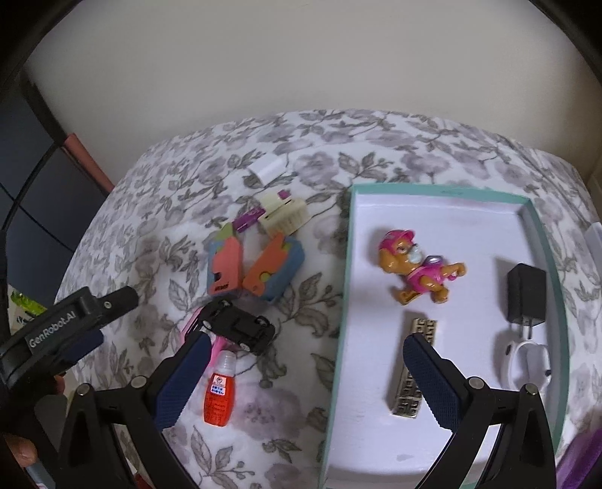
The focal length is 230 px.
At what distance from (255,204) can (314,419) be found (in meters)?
0.264

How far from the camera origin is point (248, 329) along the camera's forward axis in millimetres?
193

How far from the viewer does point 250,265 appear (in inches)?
10.04

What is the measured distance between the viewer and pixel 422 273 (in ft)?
0.568

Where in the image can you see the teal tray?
[341,320]

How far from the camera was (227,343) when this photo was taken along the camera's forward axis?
215mm

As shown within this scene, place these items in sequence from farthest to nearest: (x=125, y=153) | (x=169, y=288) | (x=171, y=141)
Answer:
(x=125, y=153), (x=171, y=141), (x=169, y=288)

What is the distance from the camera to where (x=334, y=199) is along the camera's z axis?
0.885 feet

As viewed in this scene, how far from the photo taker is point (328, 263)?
0.760 ft

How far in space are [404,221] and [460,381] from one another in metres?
0.194

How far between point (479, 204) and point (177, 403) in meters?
0.314

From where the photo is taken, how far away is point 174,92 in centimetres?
44.1

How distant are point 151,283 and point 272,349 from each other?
0.709ft

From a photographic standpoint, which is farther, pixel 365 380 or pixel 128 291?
pixel 365 380

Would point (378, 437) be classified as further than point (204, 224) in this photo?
No

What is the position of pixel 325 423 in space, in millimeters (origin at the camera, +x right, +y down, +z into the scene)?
(17, 133, 161)

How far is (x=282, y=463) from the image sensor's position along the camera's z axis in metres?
0.148

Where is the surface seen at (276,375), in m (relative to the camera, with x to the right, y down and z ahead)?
(-0.026, 0.100, 0.191)
